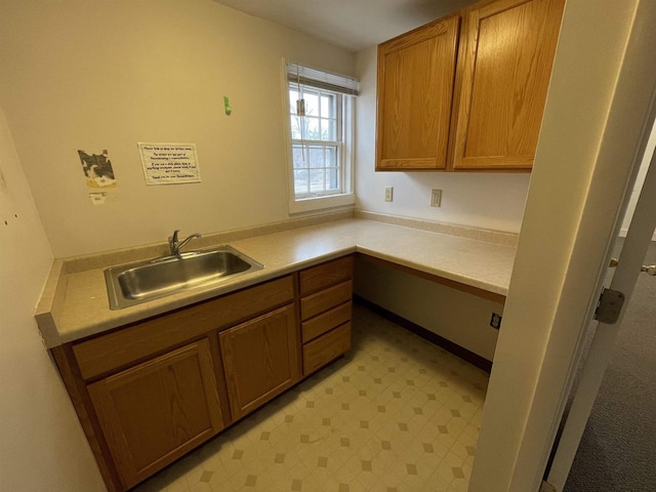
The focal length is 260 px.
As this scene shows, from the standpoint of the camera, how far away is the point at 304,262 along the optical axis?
144 centimetres

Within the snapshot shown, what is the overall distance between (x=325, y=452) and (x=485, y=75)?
2.00 meters

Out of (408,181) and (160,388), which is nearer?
(160,388)

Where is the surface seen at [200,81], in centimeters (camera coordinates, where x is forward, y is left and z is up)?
(152, 73, 94)

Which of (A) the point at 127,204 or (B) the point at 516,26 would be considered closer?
(B) the point at 516,26

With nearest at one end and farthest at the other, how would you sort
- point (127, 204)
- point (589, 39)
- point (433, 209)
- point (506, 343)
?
point (589, 39), point (506, 343), point (127, 204), point (433, 209)

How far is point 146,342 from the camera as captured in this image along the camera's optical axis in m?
1.03

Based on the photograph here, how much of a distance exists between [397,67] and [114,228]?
6.06 feet

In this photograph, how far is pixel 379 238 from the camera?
72.2 inches

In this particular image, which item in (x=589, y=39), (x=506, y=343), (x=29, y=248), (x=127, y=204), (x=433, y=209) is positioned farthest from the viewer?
(x=433, y=209)

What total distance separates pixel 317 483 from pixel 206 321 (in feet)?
2.91

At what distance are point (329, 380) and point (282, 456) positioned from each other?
530 millimetres

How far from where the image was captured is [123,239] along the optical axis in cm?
144

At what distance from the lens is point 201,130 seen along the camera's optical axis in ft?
5.15

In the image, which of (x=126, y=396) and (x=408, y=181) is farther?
(x=408, y=181)

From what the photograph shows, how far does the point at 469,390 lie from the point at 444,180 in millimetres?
1373

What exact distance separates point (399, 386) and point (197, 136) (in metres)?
1.99

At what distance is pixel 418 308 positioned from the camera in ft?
7.01

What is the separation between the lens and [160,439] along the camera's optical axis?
45.1 inches

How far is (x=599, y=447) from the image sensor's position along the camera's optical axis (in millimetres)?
1273

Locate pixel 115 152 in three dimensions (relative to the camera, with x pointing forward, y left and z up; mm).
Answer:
(1339, 1076, 475)

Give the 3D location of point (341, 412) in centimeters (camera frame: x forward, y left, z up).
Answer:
(154, -8, -97)

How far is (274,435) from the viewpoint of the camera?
1.41m
